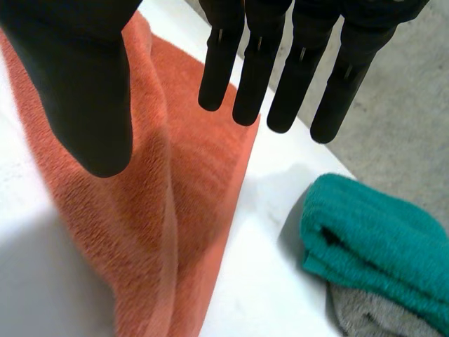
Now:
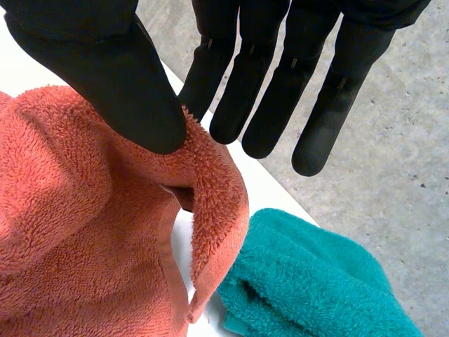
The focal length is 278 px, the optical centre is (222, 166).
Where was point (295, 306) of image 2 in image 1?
[373, 249]
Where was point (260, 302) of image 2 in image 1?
[338, 246]
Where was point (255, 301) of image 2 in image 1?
[334, 245]
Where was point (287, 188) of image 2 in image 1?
[342, 158]
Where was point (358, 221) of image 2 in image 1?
[414, 191]
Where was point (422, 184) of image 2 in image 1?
out of view
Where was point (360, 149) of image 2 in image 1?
[422, 118]
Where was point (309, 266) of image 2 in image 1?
[380, 219]
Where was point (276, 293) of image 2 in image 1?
[356, 238]
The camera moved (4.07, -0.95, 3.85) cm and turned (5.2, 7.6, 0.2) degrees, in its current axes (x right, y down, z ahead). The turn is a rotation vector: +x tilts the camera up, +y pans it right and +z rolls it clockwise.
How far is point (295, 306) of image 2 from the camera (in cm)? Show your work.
In image 1: (373, 249)
Lens distortion: small
With the camera's turn undone = (373, 249) rotated by (-5.2, -7.6, -0.2) degrees = (332, 271)
Parallax in x = 332 - 295 = 37 px
Pixels from centre = 332 - 222 = 110 px
Depth = (focal length * move right - pixels from centre * move ahead) / parallax = (278 * 4.07 - 110 * 3.85) / 37 = (1131.46 - 423.5) / 37 = 707.96 / 37 = 19.1 cm
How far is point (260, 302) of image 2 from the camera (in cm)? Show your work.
In image 1: (338, 246)
Lens distortion: small
With the camera's turn undone = (338, 246) rotated by (-5.2, -7.6, -0.2) degrees = (300, 269)
Parallax in x = 300 - 260 = 40 px
Pixels from centre = 300 - 222 = 78 px
Depth = (focal length * move right - pixels from centre * move ahead) / parallax = (278 * 4.07 - 78 * 3.85) / 40 = (1131.46 - 300.3) / 40 = 831.16 / 40 = 20.8 cm
